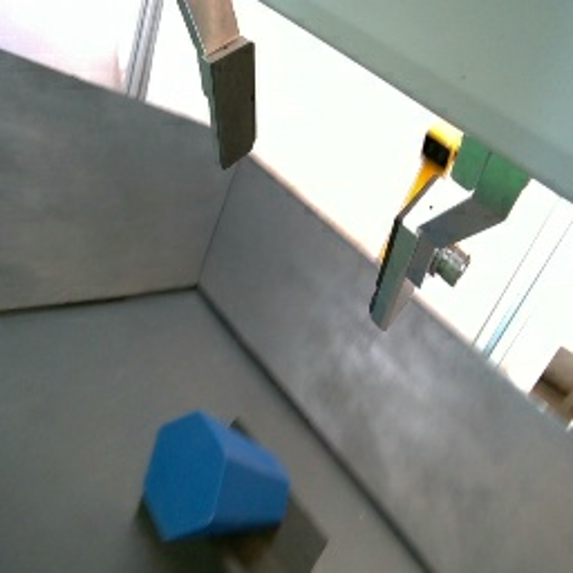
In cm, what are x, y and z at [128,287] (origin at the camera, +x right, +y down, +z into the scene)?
(-19.6, -0.1, 45.2)

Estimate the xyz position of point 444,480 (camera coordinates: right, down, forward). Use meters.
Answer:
(0.191, 0.166, 0.403)

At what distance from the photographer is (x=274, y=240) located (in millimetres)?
561

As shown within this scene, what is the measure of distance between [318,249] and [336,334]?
112mm

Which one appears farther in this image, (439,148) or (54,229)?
(439,148)

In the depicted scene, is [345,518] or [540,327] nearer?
[345,518]

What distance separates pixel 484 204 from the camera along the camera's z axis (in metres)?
0.09

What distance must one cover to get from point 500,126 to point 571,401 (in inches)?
85.89

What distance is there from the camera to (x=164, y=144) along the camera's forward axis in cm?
51.7

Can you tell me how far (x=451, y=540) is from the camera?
379mm

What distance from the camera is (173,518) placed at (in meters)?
0.18

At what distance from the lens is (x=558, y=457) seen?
40.1cm

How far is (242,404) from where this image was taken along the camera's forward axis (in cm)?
42.6

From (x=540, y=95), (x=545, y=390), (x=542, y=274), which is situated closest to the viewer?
(x=540, y=95)

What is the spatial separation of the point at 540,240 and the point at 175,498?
0.51 meters

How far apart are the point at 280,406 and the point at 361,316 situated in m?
0.15

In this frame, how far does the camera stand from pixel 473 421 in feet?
1.39

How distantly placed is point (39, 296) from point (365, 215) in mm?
495

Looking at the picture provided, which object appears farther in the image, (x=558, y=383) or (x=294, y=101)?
(x=558, y=383)

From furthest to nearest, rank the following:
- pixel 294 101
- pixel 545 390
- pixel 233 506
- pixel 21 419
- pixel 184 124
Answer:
pixel 545 390 → pixel 294 101 → pixel 184 124 → pixel 21 419 → pixel 233 506

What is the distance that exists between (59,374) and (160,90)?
0.75 metres

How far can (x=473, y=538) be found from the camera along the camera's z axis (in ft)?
1.24

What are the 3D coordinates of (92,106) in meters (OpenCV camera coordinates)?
(-0.234, -0.172, 0.435)
